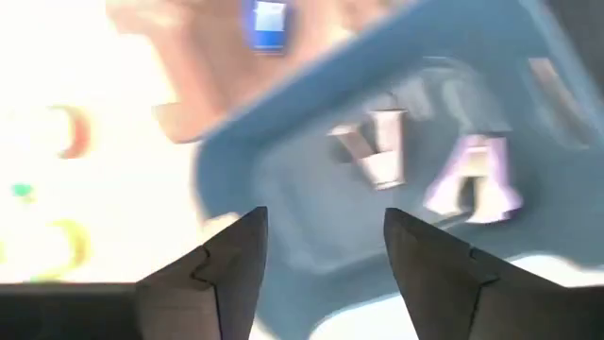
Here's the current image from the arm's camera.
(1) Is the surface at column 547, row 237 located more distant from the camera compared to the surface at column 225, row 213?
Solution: No.
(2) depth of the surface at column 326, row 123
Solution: I'd estimate 0.233 m.
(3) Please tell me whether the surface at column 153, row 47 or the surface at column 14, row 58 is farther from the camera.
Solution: That would be the surface at column 14, row 58.
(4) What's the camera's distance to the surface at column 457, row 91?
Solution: 0.201 m.
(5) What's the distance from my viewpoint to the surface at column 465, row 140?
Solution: That's 0.201 m.
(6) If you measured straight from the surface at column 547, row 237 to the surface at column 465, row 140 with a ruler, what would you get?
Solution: Roughly 0.072 m.
